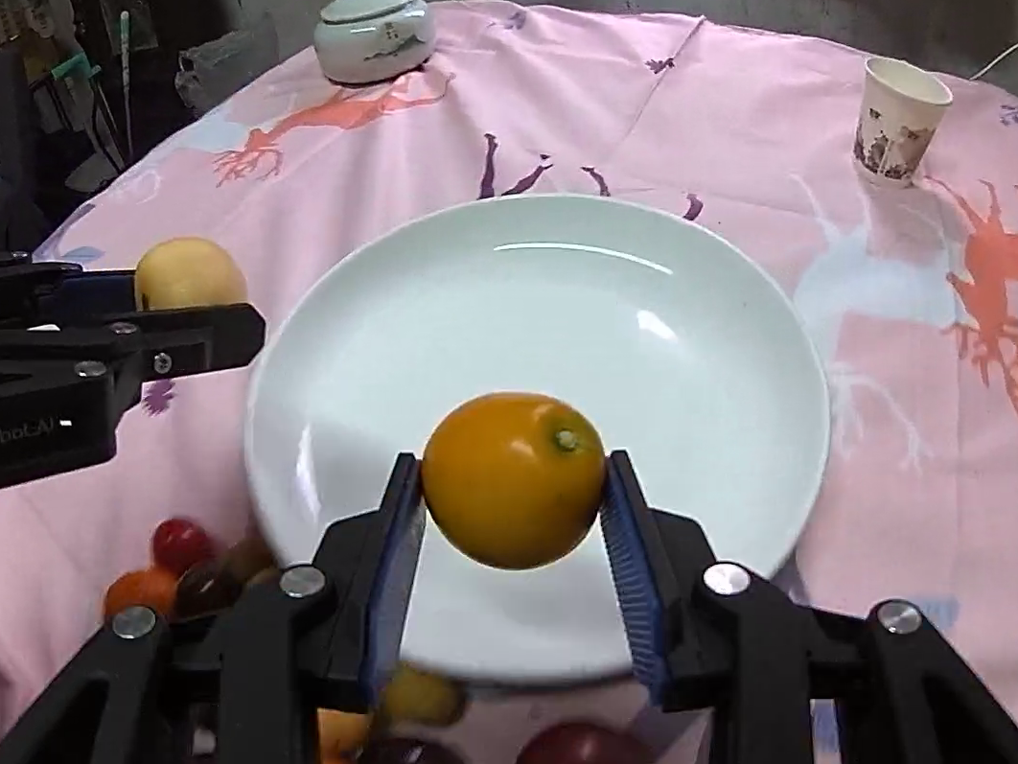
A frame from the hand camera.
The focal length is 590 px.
In reality, the orange fruit is 35 mm wide.
